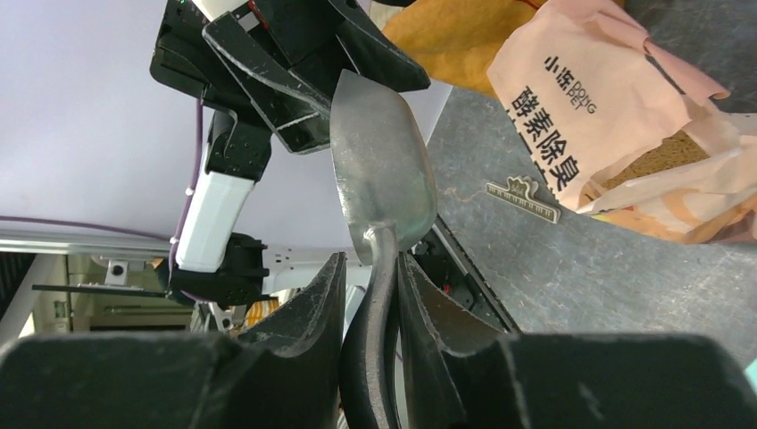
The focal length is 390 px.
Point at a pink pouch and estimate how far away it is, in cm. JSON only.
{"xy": [594, 106], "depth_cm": 28.3}
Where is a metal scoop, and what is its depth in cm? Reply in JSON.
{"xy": [382, 165], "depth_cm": 15.9}
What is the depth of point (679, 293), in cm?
38.8
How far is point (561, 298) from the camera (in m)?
0.51
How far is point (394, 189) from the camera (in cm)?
15.6
